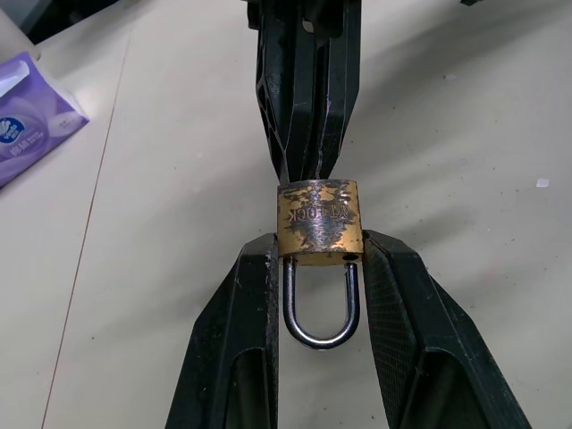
* **distance the brass padlock at x=319, y=222 to the spot at pixel x=218, y=349:** 4.5 cm
* **nearest pick (the spot at pixel x=462, y=123, the spot at pixel x=78, y=294):** the spot at pixel x=462, y=123
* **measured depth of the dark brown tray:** not visible
* **the spot at pixel x=70, y=259 → the spot at pixel x=461, y=68 length:** 30.2 cm
